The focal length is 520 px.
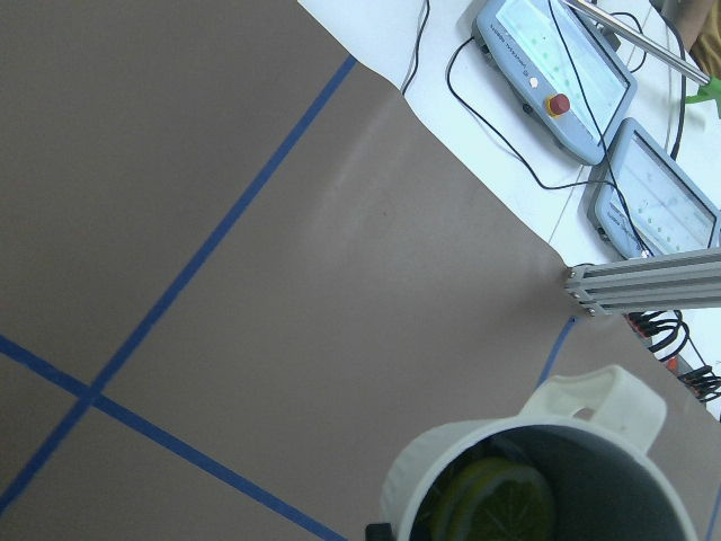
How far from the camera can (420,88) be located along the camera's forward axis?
70.8 cm

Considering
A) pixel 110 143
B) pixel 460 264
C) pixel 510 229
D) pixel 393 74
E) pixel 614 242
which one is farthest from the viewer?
pixel 614 242

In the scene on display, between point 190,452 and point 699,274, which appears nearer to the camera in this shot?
point 190,452

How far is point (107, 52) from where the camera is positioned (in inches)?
16.93

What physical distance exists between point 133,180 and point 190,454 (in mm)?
232

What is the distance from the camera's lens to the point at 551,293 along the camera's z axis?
644mm

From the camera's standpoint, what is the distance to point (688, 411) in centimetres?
76.6

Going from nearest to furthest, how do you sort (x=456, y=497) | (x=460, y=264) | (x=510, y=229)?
(x=456, y=497) → (x=460, y=264) → (x=510, y=229)

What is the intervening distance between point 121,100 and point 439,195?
1.067 feet

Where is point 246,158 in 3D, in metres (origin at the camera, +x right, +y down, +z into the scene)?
(-0.105, -0.105, 0.478)

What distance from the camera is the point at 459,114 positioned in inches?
28.98

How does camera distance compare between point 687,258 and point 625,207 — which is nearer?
point 687,258

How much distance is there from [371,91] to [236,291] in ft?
0.822

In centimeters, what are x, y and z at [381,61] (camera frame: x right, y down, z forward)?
(2.6, -27.5, 67.9)

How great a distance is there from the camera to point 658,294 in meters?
0.543

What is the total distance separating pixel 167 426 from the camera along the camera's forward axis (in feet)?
1.408

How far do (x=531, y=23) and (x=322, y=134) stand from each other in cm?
45.3

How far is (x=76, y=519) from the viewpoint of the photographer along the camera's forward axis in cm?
39.4

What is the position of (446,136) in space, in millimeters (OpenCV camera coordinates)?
(118, -189, 724)

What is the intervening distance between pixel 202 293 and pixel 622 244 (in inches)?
26.55

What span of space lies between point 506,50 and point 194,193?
0.520 meters

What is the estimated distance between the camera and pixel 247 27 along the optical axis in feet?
1.598

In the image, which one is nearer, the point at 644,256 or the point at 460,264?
the point at 460,264
